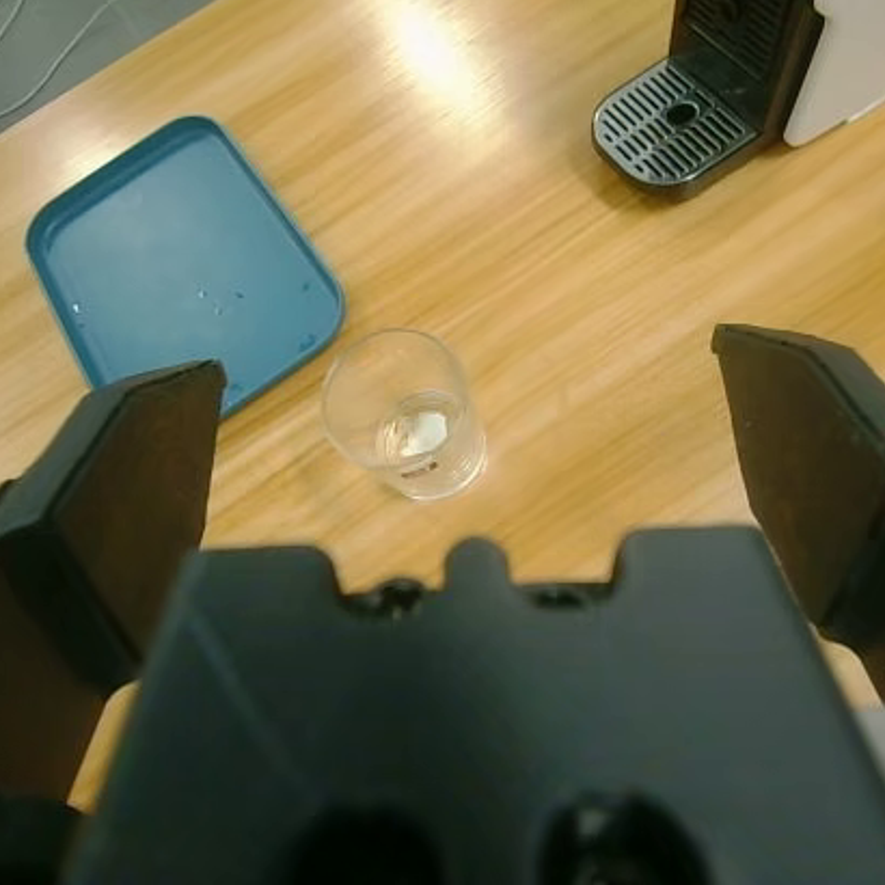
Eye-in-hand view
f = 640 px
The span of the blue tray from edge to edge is 17.2 cm.
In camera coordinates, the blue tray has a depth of 45.2 cm.
